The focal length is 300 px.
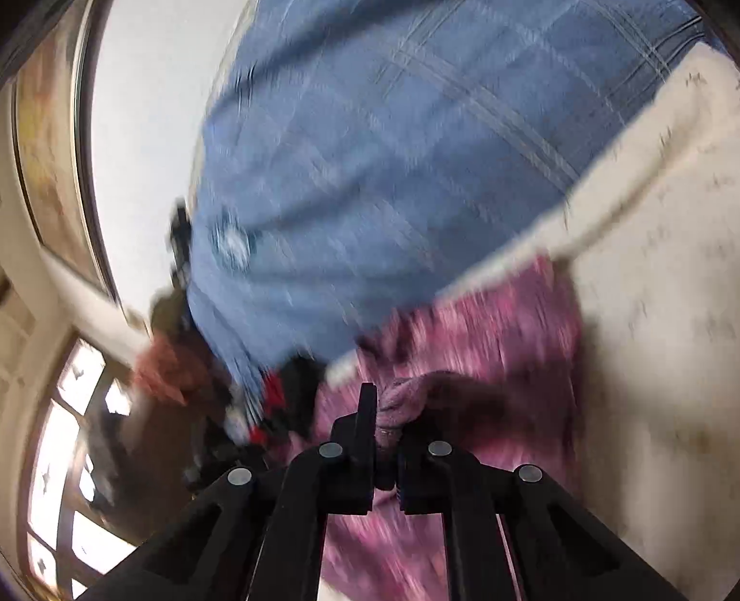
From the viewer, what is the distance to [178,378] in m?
0.777

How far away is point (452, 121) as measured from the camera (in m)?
0.197

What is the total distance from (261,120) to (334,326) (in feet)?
0.984

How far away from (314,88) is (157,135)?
2.409 ft

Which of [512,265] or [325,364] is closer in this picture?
[512,265]

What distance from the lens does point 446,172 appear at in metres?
0.226

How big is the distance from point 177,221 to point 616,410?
2.899 ft

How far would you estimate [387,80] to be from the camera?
0.200m

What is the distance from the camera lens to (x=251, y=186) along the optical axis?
354mm

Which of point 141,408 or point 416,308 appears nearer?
point 416,308

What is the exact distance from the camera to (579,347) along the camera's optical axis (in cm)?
14.9

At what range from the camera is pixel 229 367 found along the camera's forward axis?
2.514 ft

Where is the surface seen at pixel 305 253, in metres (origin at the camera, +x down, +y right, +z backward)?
(-0.061, -0.083, -0.374)

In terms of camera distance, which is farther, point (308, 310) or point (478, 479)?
point (308, 310)

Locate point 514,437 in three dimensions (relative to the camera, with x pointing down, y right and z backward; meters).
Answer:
(0.073, 0.078, -0.134)

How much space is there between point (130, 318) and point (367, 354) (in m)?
1.921

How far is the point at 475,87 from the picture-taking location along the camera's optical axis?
0.562 ft

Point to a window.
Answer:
(70,417)
